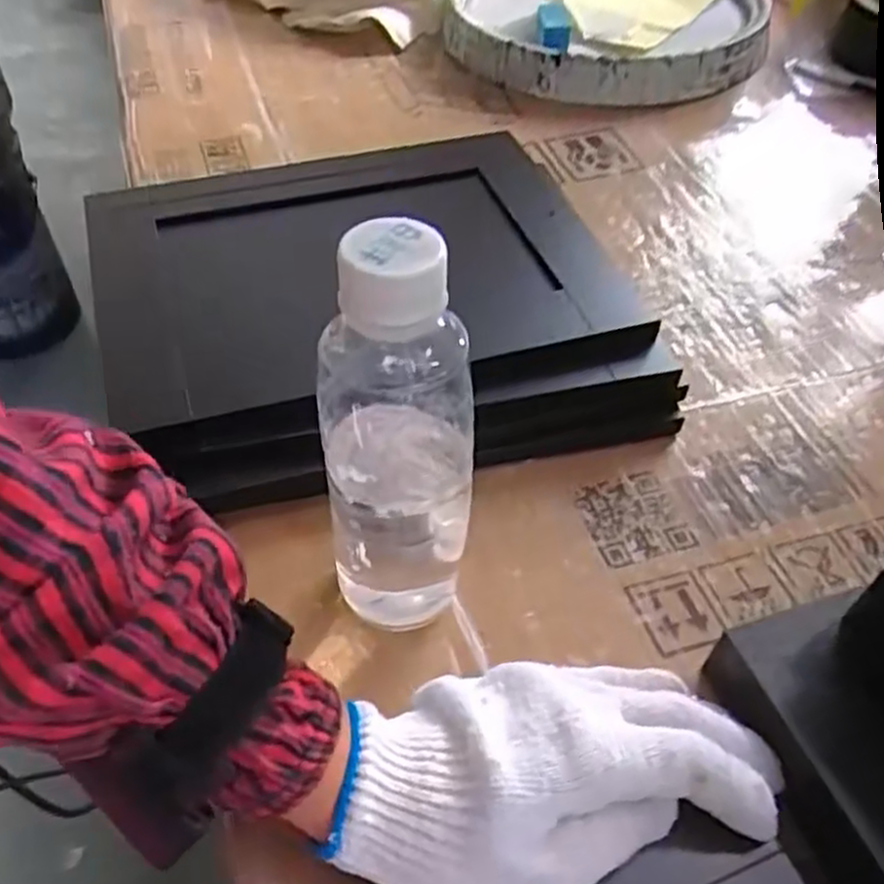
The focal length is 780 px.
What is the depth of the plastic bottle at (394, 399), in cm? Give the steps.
Endpoints: (394, 216), (394, 630)
Physical size ≈ 15.7 cm
Size in pixels = 630 − 216 = 414 px
Distance = focal length × physical size ÷ size in pixels = 780 × 15.7 ÷ 414 = 29.6 cm
